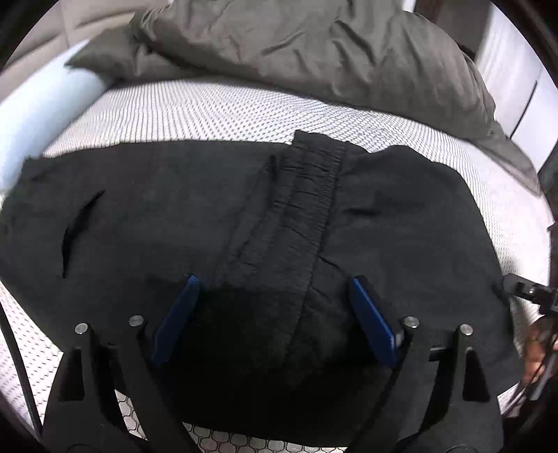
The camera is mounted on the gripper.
Would the crumpled grey duvet seen at column 314, row 52 be farther from the viewpoint than the elastic waistband seen at column 310, row 195? Yes or no?
Answer:
yes
Give the 3D distance separating the crumpled grey duvet seen at column 314, row 52 and the spot at column 319, row 278.
Answer:
About 16.7 inches apart.
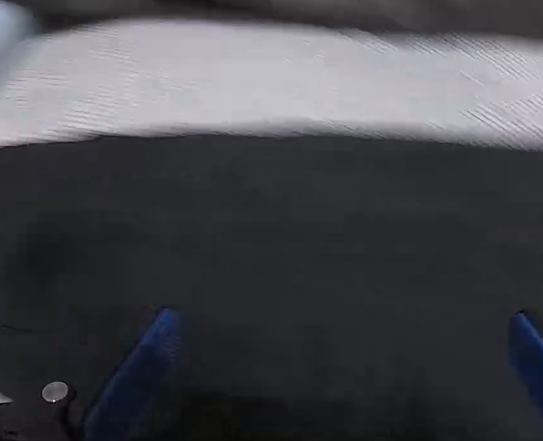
Would the spot at column 63, row 6 be farther from the viewpoint than the spot at column 234, row 421? Yes or no?
Answer:
yes
Give the 3D distance separating the spot at column 288, row 363 and the spot at column 57, row 119.
Answer:
About 13.6 inches apart.
